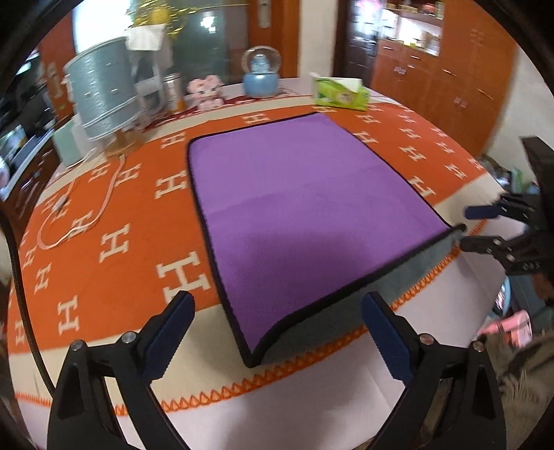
The pink plush toy @ <205, 90> sits deeper in the scene than the purple towel @ <305, 214>, by 18 cm.
The z-distance from the camera to the green tissue box @ <340, 93> is 41 cm.
The distance between the lens and the orange H-patterned tablecloth @ <114, 277> is 18 cm.
Looking at point <139, 204> and the blue snow globe @ <260, 74>, the one further back is the blue snow globe @ <260, 74>.
Comparing how far point <443, 191> and point <295, 257> are from the camera, the farther is point <443, 191>.
